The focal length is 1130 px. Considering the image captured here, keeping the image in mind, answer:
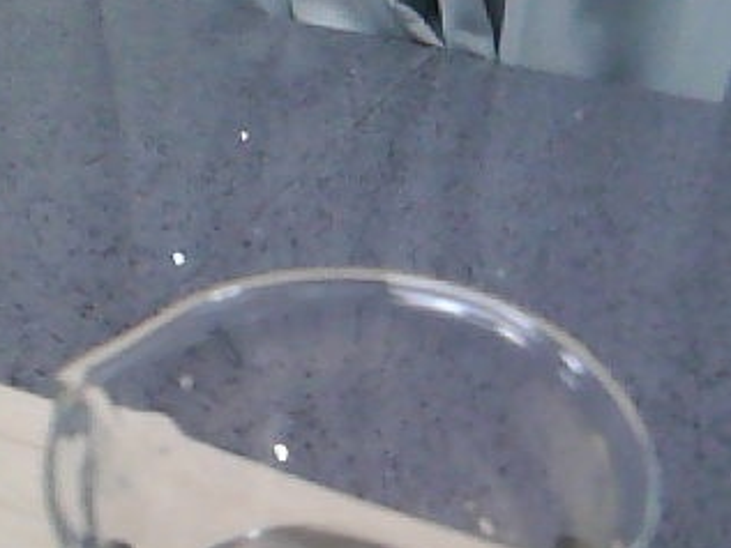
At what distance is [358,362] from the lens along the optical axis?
0.355 feet

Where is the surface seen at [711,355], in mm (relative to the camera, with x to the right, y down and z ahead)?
(105, 25, 343)

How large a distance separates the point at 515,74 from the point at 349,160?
0.125 m

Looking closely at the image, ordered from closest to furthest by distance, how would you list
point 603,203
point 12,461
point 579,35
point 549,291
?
1. point 12,461
2. point 549,291
3. point 603,203
4. point 579,35

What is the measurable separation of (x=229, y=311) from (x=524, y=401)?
29 mm

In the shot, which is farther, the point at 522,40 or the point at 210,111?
the point at 522,40

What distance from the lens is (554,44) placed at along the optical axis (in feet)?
1.761

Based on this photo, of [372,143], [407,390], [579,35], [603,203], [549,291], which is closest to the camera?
[407,390]

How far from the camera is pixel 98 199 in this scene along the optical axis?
0.411 metres

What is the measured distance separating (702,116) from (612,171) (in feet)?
0.254

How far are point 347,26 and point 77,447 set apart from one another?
504mm

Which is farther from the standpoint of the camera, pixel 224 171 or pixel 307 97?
pixel 307 97

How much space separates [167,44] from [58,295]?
0.226 metres

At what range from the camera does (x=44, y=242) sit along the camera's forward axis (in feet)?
1.251

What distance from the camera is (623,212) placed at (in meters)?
0.422

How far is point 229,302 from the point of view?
0.339 ft

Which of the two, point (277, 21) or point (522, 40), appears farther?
point (277, 21)

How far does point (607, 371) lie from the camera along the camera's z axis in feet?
1.075

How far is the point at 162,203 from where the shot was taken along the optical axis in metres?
0.410

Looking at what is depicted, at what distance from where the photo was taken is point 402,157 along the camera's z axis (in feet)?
1.493

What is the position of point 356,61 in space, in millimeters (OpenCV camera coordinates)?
(-4, -101, 540)

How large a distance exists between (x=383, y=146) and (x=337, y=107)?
43 millimetres

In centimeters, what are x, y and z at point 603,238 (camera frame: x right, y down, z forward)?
(8.5, -1.3, 40.4)
